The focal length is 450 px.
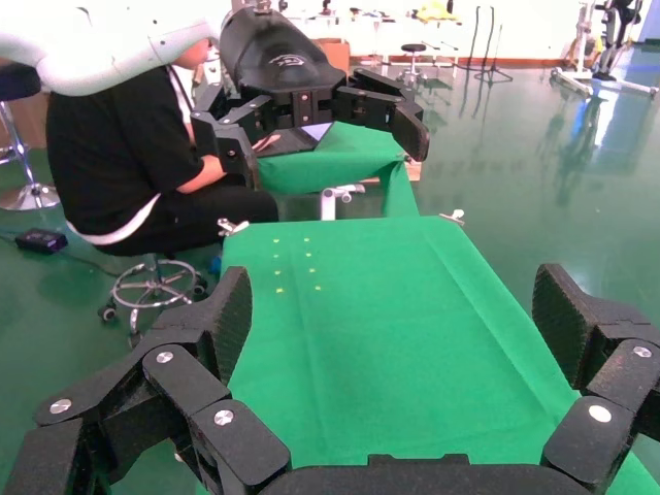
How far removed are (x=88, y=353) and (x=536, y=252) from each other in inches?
65.17

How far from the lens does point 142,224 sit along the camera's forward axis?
1221 mm

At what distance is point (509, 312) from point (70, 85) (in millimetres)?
727

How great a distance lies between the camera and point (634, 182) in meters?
2.298

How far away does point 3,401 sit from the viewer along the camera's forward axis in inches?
47.94

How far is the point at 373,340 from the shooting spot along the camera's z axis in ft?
2.421

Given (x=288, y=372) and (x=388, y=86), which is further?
(x=288, y=372)

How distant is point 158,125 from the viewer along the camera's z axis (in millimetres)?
1090

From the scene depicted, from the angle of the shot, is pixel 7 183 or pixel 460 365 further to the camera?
pixel 7 183

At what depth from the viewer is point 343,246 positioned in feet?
3.225

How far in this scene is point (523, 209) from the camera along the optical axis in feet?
6.886

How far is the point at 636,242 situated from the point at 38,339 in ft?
7.417

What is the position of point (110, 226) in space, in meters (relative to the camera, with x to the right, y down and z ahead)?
(-0.563, -0.054, 1.206)

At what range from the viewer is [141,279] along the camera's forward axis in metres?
1.618

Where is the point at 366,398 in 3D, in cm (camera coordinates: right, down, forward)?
(5.3, 21.7, 64.0)

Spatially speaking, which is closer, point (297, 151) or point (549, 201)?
point (297, 151)

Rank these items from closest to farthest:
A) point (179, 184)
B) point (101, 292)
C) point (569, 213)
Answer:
point (179, 184) < point (101, 292) < point (569, 213)

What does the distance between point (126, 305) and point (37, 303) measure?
0.340 meters

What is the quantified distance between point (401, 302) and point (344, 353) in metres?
0.162

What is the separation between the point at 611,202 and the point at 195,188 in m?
1.972

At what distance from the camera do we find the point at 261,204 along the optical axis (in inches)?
50.12

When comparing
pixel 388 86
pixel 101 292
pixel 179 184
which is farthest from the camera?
pixel 101 292

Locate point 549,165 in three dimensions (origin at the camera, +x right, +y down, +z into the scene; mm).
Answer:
(1273, -477, 2518)
